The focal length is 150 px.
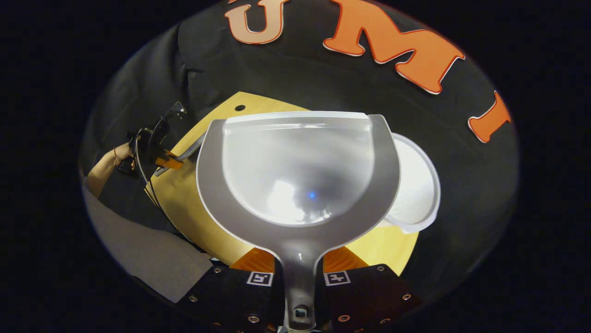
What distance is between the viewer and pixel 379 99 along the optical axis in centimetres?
39.3

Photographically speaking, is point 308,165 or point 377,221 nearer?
point 377,221

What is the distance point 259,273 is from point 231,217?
0.242ft

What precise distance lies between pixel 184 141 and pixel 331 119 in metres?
0.687

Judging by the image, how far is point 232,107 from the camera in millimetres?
653

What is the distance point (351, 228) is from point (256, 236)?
8.8 cm

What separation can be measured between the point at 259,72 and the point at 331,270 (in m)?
0.720

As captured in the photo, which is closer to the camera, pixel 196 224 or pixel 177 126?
pixel 196 224

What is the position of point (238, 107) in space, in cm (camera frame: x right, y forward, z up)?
(-30.6, 66.9, 36.9)

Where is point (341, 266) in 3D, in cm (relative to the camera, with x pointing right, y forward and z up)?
(3.1, 7.8, -7.5)

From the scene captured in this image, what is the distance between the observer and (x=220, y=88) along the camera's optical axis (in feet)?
1.935

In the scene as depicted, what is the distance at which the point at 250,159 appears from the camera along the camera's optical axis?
168 mm

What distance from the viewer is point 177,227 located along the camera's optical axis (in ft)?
1.246

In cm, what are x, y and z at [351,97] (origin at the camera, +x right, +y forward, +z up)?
(20.0, 45.1, 29.8)

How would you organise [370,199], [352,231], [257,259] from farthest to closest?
[370,199], [352,231], [257,259]

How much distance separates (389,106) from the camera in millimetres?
393

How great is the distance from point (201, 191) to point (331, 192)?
0.138 metres

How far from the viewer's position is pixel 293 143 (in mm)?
170

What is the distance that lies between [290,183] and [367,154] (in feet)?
0.332

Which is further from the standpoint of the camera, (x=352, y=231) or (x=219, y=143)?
(x=219, y=143)

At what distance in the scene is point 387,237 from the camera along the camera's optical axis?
0.406 metres

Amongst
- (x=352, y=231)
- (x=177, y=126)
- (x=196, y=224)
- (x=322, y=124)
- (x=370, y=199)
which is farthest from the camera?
(x=177, y=126)

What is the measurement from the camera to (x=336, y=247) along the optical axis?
4.05 inches
